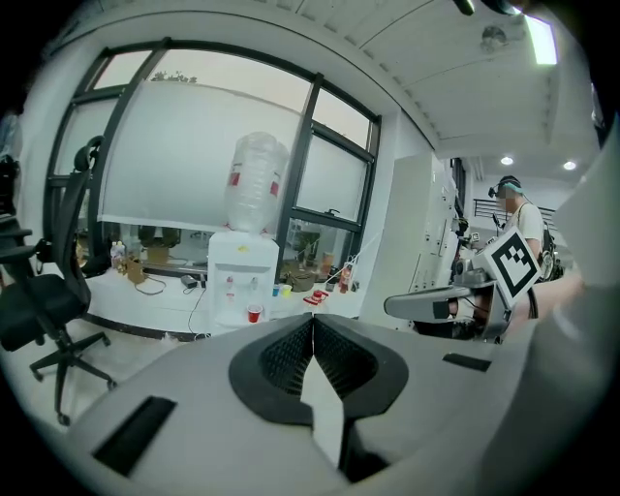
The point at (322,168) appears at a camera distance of 53.0 in.
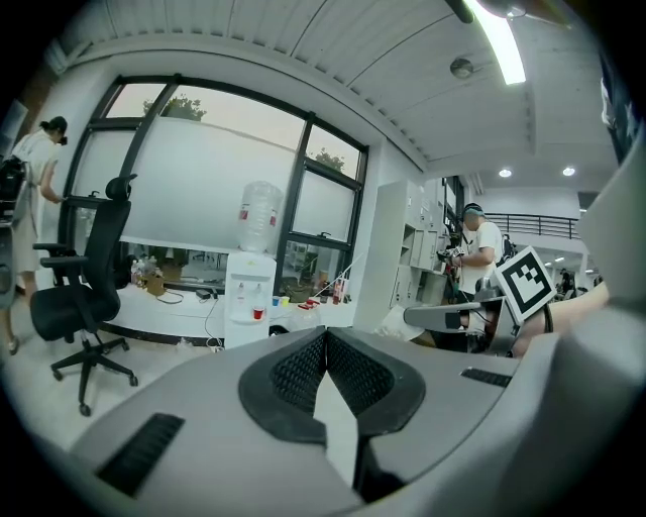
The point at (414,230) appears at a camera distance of 61.9 in.
